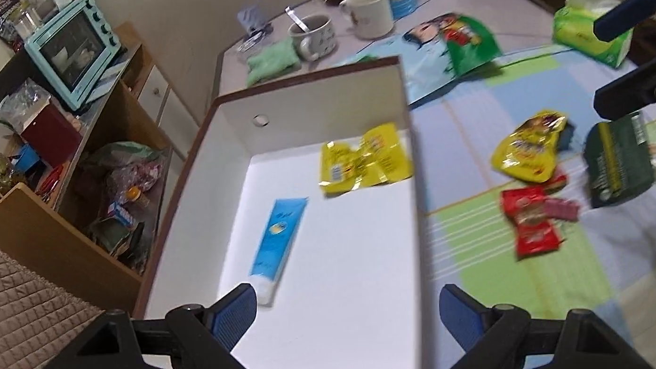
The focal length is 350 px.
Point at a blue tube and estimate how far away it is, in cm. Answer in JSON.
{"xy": [276, 241], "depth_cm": 38.9}
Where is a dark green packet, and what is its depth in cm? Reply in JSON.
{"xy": [615, 160], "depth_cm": 30.2}
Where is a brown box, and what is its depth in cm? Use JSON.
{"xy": [307, 102], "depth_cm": 42.9}
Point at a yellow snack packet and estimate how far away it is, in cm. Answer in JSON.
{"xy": [529, 152], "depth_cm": 36.8}
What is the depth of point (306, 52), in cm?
59.8
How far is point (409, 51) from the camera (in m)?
0.49
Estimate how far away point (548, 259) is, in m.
0.31
